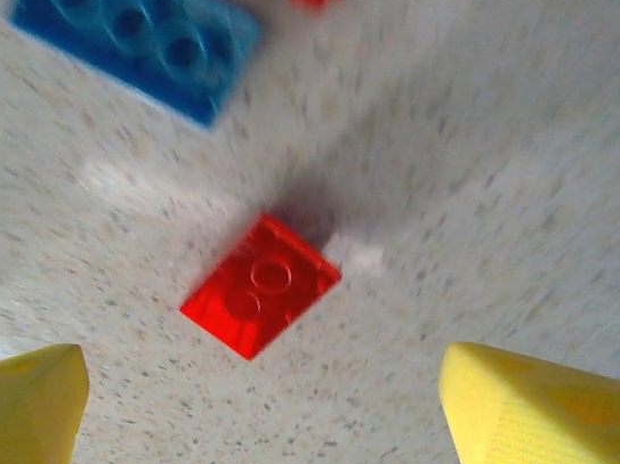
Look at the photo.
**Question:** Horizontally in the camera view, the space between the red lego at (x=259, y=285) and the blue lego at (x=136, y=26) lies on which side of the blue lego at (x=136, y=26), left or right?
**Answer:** Right.

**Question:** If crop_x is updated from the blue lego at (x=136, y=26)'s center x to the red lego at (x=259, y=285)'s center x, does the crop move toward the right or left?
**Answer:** Right.

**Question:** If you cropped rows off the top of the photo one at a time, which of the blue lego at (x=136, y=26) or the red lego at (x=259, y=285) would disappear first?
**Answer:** The blue lego.

